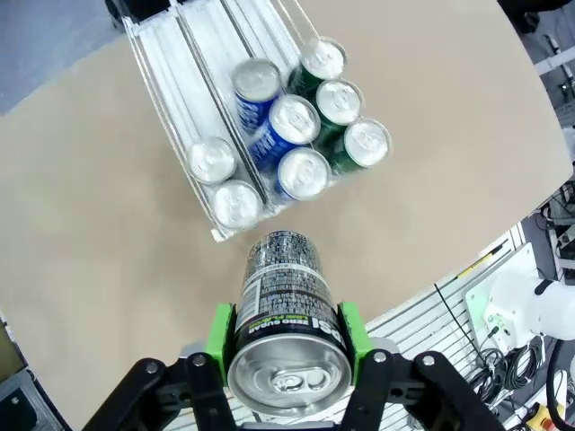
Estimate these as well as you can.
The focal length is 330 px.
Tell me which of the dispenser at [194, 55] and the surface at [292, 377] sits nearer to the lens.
surface at [292, 377]
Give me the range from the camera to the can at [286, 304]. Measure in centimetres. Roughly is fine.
12
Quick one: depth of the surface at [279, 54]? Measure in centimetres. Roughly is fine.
45
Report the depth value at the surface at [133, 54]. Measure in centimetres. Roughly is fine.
43
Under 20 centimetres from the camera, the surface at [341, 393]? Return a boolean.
true
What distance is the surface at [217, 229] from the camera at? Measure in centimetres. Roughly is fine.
44
